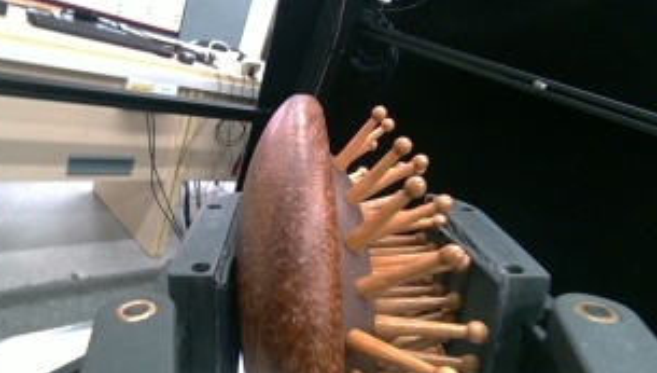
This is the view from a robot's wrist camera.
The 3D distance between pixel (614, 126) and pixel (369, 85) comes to 68.7 centimetres.
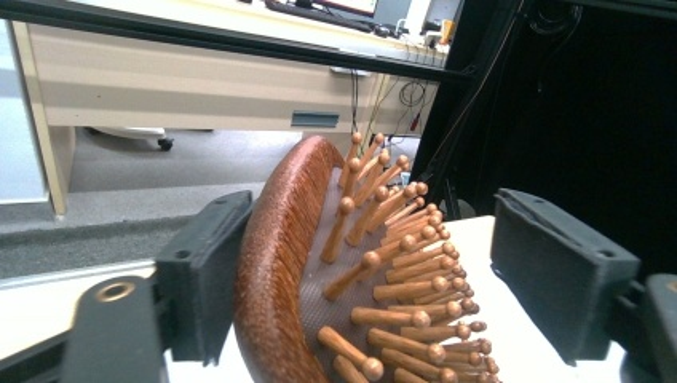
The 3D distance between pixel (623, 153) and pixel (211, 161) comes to 161.9 centimetres.
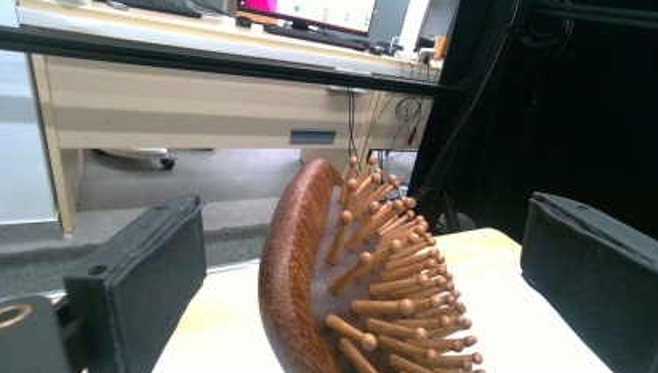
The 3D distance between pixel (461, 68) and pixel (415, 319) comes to 134.8 centimetres.
